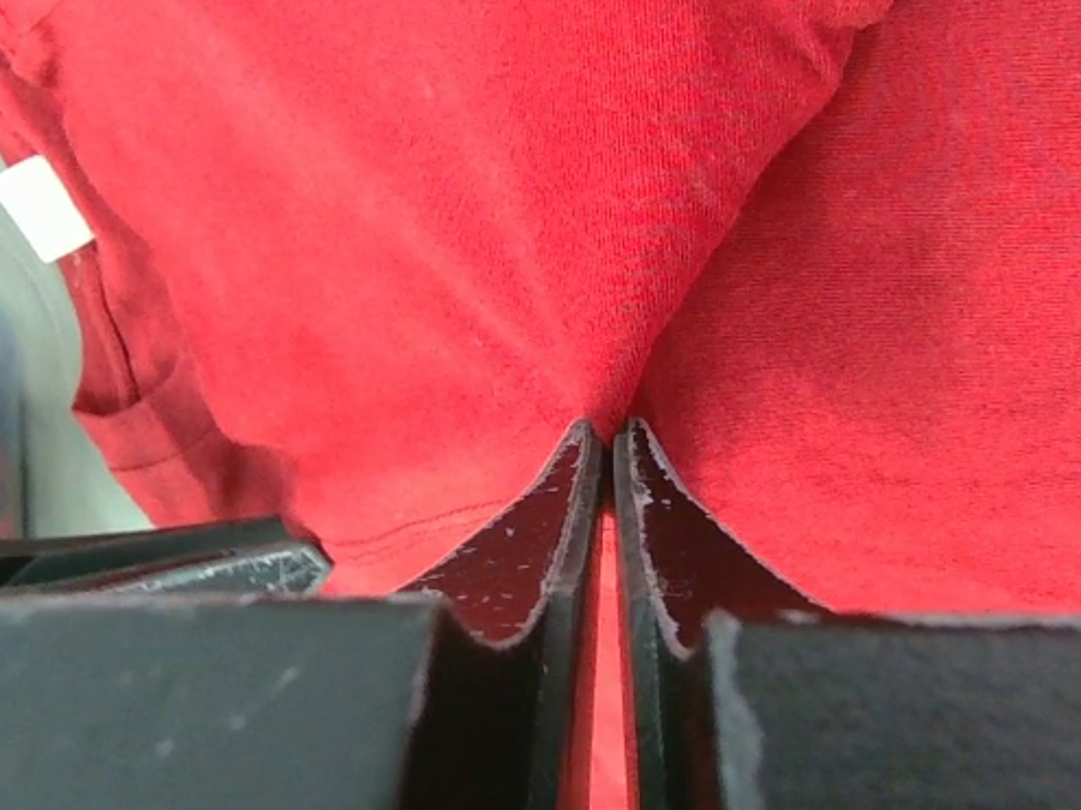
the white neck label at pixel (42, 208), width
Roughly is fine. 3 centimeters
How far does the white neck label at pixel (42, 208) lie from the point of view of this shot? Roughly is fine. 24 centimeters
